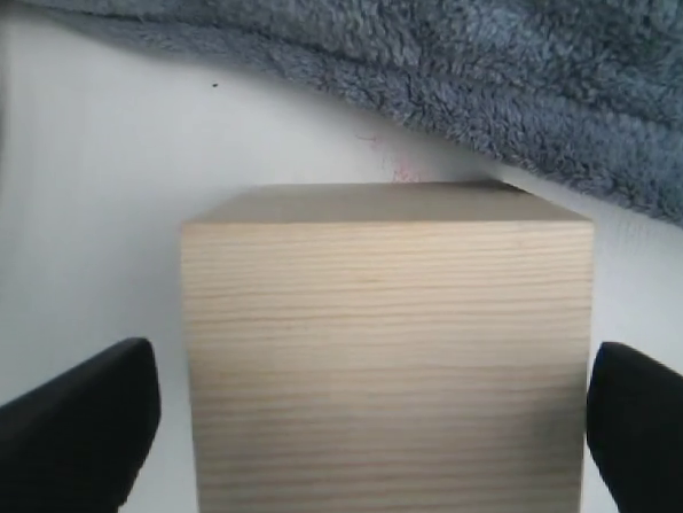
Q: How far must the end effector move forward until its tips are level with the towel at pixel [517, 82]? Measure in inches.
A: 1.5 in
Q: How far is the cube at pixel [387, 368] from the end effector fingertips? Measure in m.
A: 0.016 m
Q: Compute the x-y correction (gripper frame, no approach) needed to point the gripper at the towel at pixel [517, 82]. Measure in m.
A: right 0.035 m; up 0.065 m
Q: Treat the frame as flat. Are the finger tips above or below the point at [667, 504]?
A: above
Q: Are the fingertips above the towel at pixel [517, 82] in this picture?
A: no
